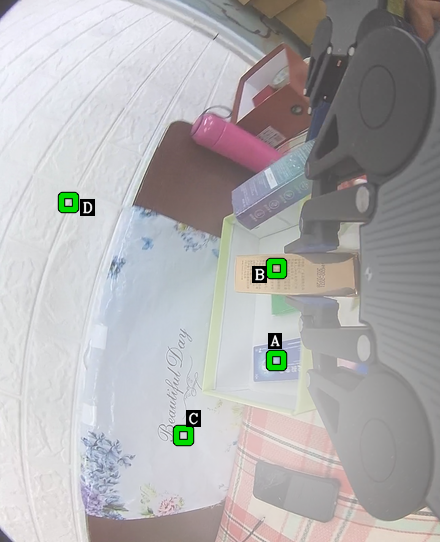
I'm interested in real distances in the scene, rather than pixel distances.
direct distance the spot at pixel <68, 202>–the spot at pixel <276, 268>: 31.0 centimeters
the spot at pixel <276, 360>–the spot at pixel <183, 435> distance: 18.1 centimeters
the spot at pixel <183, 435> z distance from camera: 31.6 centimeters
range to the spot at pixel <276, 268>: 14.0 centimeters
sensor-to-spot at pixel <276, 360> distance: 33.4 centimeters
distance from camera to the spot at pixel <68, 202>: 29.1 centimeters
